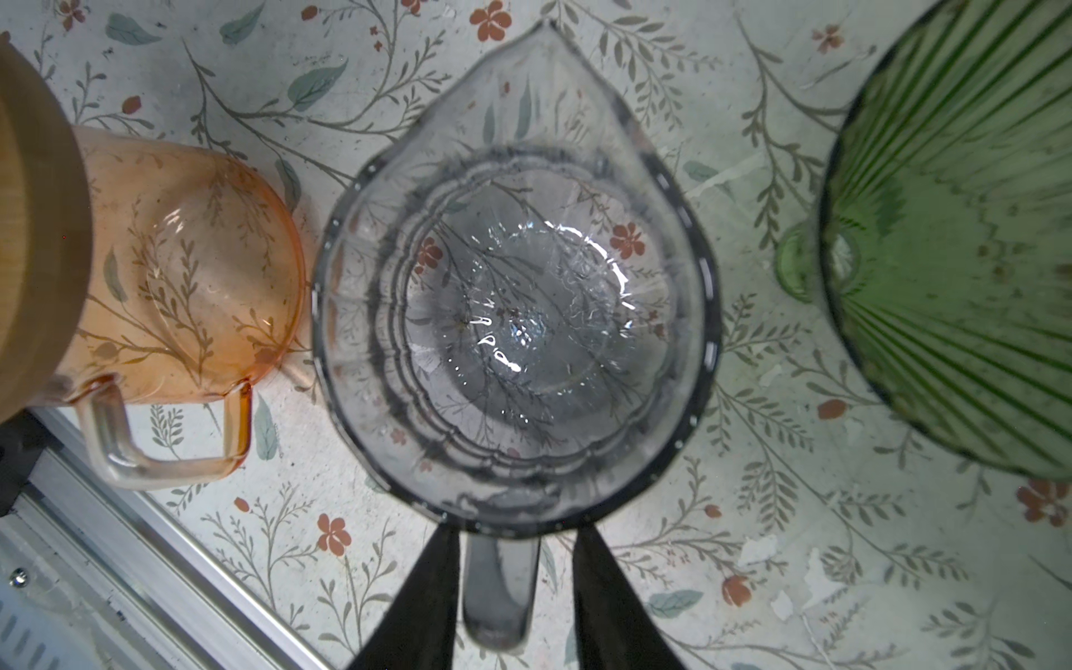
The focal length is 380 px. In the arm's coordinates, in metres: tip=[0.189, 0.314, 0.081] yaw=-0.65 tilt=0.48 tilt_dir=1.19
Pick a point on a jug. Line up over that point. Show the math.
Jug: pixel (154, 285)
Going straight down, the gripper lands at: (513, 540)
Error right in the image: about -0.110 m
Error up in the image: about 0.062 m
Image right, in the arm's axes = (cos(yaw), sin(yaw)) = (cos(-0.65), sin(-0.65)) = (0.796, -0.605)
Image up, in the arm's axes = (-sin(yaw), cos(yaw)) = (0.605, 0.796)
Move = error right * image right + error up * image up = -0.110 * (0.796, -0.605) + 0.062 * (0.605, 0.796) = (-0.050, 0.116) m
Goal = tip + move = (0.189, 0.314) + (-0.050, 0.116) = (0.139, 0.430) m
Distance to move = sqrt((-0.050)^2 + 0.116^2) = 0.126 m
Lined up to begin with (within 0.02 m)? 0.126 >= 0.02, so no
